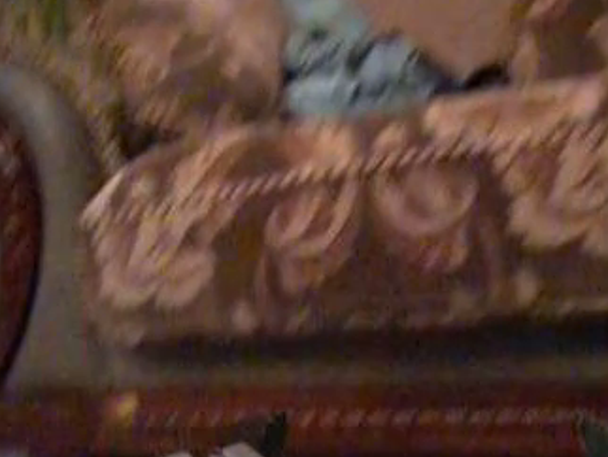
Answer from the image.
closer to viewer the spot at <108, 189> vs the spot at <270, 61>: the spot at <108, 189>
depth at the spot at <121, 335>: 97.5 cm
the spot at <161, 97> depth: 104.5 cm
